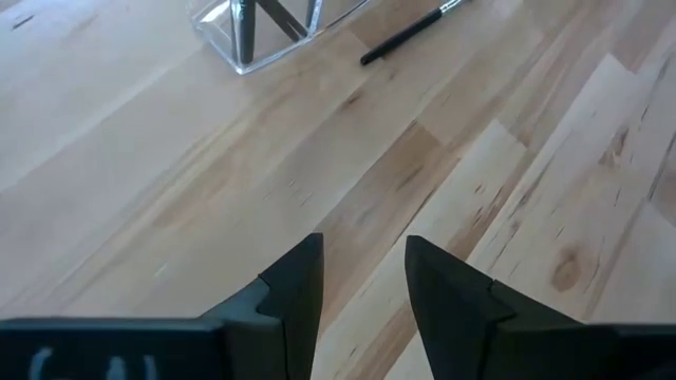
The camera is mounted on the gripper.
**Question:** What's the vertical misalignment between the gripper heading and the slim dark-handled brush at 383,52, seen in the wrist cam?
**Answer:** Up 2.6 inches.

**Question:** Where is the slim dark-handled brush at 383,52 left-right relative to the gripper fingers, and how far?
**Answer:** Right 0.8 inches.

